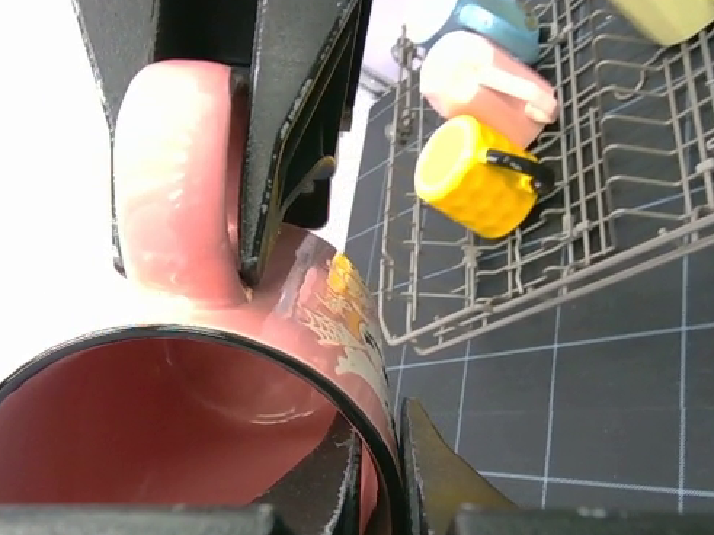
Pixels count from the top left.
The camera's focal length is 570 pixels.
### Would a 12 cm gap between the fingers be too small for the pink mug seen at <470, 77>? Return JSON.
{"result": false}

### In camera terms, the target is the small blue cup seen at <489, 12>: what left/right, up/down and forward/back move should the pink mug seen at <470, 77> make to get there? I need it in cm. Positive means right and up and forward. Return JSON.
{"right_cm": 2.0, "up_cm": 6.9, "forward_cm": 1.7}

